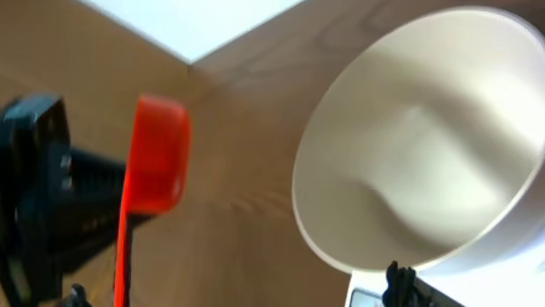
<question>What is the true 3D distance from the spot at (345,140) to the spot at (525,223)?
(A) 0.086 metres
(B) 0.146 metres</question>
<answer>(B) 0.146 metres</answer>
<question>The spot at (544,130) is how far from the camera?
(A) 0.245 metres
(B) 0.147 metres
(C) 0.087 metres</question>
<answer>(A) 0.245 metres</answer>
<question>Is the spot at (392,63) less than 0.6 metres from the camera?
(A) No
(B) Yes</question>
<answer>(B) Yes</answer>
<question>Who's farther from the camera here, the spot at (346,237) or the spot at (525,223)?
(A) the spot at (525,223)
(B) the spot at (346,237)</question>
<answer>(B) the spot at (346,237)</answer>
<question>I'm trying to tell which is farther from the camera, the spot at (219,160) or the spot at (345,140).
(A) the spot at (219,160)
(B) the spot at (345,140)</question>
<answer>(A) the spot at (219,160)</answer>
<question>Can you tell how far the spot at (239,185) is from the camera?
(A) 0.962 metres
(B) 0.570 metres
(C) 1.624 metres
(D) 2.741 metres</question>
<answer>(B) 0.570 metres</answer>
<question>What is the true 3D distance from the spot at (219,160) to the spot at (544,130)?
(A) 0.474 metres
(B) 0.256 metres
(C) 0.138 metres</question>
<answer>(A) 0.474 metres</answer>
